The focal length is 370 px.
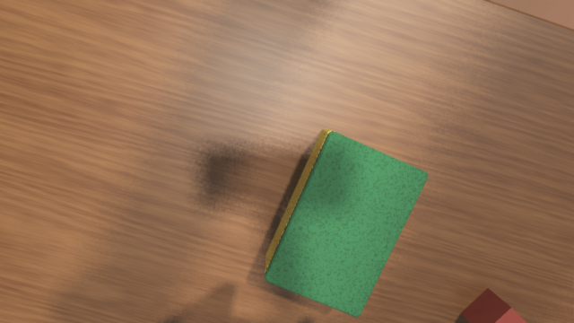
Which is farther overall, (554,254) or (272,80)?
(554,254)

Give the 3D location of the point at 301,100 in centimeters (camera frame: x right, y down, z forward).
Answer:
(0.9, -3.8, 22.4)

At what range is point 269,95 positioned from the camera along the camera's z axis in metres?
0.22

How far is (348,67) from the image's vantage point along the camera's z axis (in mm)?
222

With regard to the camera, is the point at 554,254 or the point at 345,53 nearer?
the point at 345,53

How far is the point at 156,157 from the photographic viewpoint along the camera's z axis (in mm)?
226

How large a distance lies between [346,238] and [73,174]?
16.9 centimetres

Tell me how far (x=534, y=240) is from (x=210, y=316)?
0.719ft

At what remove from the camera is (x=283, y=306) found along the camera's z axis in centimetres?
24.2

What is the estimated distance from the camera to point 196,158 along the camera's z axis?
0.745 ft

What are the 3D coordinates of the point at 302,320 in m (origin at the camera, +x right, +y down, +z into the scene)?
(0.010, 0.106, 0.244)

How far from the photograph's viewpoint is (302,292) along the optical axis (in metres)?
0.20

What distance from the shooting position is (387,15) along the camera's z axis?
219 millimetres

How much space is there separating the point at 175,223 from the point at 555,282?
0.26 m

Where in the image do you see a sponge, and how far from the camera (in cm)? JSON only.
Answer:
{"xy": [342, 222], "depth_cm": 19.9}

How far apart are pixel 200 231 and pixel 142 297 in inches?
2.32

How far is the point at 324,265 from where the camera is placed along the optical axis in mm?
202

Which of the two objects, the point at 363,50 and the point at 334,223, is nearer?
the point at 334,223
